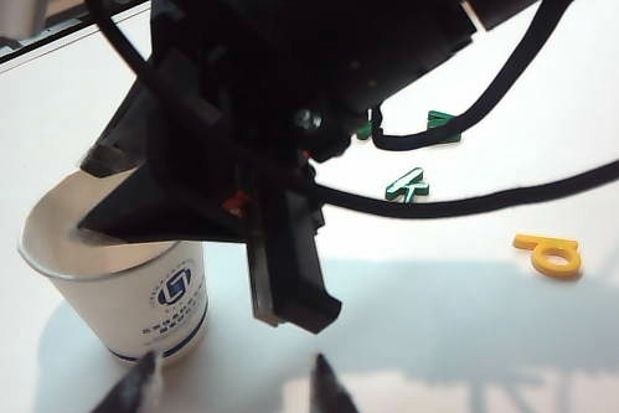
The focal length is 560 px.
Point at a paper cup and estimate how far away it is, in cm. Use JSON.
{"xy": [138, 294], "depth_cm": 22.5}
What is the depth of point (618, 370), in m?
0.254
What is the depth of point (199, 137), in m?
0.156
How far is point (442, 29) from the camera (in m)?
0.152
